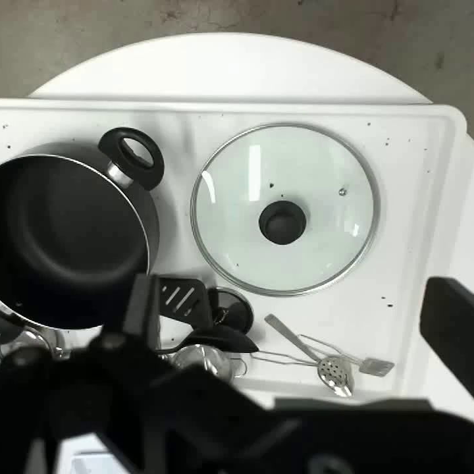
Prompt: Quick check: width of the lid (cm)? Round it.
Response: About 25 centimeters.

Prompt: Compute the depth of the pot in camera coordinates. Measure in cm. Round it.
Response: About 73 centimeters.

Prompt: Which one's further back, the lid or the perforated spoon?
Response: The perforated spoon.

